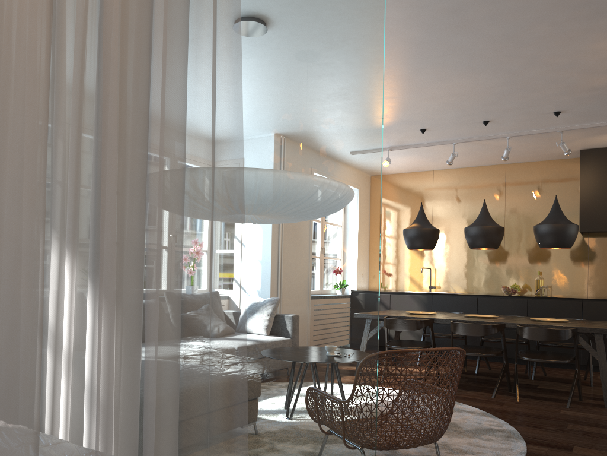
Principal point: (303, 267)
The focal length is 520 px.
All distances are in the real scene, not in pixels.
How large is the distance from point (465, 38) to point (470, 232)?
228 cm

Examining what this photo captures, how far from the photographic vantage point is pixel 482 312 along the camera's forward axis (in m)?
7.07

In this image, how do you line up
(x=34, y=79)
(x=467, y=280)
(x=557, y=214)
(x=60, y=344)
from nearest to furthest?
1. (x=34, y=79)
2. (x=60, y=344)
3. (x=557, y=214)
4. (x=467, y=280)

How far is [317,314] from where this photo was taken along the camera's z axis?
1.95 m

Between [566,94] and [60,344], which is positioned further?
[566,94]

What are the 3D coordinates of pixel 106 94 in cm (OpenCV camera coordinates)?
(-31, -28, 84)

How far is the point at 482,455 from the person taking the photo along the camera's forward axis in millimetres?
3151

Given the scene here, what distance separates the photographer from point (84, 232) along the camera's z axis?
0.84 meters

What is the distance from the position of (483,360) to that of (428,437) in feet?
15.7

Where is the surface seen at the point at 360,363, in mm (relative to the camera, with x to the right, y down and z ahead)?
(200, 338, 1856)

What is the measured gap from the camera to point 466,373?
19.8ft

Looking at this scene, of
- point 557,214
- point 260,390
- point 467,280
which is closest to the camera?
point 260,390

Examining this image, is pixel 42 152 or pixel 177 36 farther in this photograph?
pixel 177 36

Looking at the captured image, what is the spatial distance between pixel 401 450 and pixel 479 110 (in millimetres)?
3617

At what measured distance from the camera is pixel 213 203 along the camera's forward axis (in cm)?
108

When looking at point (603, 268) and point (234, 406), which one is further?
point (603, 268)

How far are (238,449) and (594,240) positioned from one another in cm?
721

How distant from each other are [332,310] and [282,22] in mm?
1154

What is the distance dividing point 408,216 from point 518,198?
65.3 inches

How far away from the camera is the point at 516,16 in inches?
135

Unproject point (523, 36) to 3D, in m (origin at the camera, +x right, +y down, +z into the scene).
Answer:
(1.55, -1.63, 3.70)

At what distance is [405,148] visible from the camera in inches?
266

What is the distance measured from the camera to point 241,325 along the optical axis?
1089 mm
